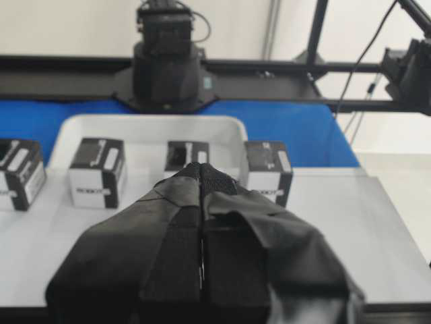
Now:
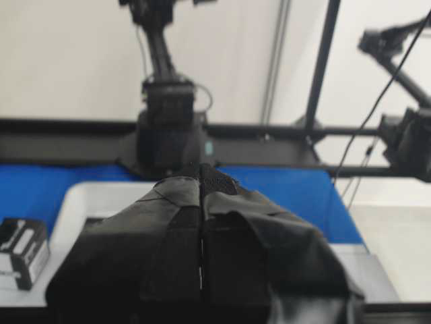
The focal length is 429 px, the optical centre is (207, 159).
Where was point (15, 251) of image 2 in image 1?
[9, 168]
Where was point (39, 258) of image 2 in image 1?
[35, 179]
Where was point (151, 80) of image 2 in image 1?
[146, 7]
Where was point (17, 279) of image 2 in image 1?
[12, 198]
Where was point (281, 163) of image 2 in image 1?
[281, 97]
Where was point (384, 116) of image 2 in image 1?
[387, 50]
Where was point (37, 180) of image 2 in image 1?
[32, 114]
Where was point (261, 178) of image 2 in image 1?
[261, 112]
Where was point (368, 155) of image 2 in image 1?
[370, 92]
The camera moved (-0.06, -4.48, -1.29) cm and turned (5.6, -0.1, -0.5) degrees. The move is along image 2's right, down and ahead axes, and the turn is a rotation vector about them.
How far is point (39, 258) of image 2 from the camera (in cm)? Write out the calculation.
In image 1: (35, 179)
Lens distortion: small
With the camera's turn undone = (35, 179) rotated by (-5.6, 0.1, 0.5) degrees = (34, 220)
Parallax in y = 220 - 258 = -38 px
Pixels from centre = 220 - 159 = 61 px
Depth = (focal length * move down - pixels from centre * move ahead) / parallax = (429 * (-4.48) - 61 * (-1.29)) / (-38) = (-1921.92 - (-78.69)) / (-38) = -1843.23 / (-38) = 48.5 cm
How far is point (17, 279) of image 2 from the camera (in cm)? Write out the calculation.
In image 1: (12, 198)
Lens distortion: small
With the camera's turn undone = (12, 198) rotated by (-5.6, 0.1, 0.5) degrees = (10, 239)
Parallax in y = 239 - 279 = -40 px
Pixels from centre = 239 - 159 = 80 px
Depth = (focal length * move down - pixels from centre * move ahead) / parallax = (429 * (-4.48) - 80 * (-1.29)) / (-40) = (-1921.92 - (-103.2)) / (-40) = -1818.72 / (-40) = 45.5 cm
